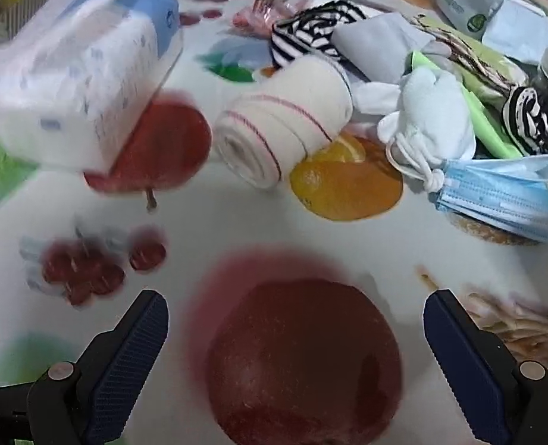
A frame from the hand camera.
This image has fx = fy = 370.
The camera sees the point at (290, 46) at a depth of two hundred forty-seven millimetres.
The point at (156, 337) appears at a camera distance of one hundred seven millimetres.
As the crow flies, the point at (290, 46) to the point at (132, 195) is one hundred fifty-five millimetres.
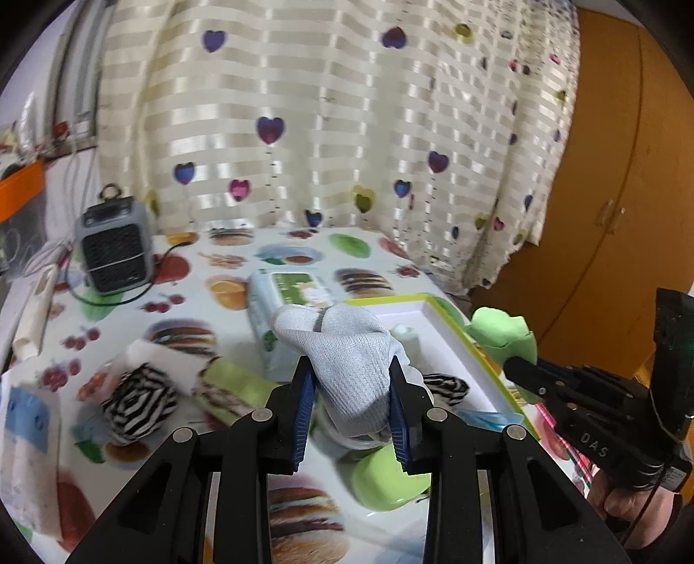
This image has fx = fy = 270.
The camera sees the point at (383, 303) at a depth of three hundred eighty-four millimetres.
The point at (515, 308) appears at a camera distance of nine hundred thirty-three millimetres.
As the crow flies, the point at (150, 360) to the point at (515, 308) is one thousand one hundred forty-two millimetres.
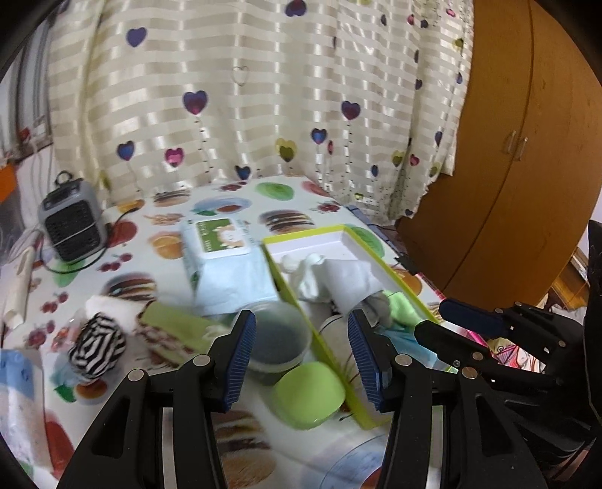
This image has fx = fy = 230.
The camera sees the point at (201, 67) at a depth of three hundred fifty-nine millimetres.
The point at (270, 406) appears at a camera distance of one hundred ninety-one millimetres.
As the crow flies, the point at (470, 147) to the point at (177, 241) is one thousand forty-two millimetres.
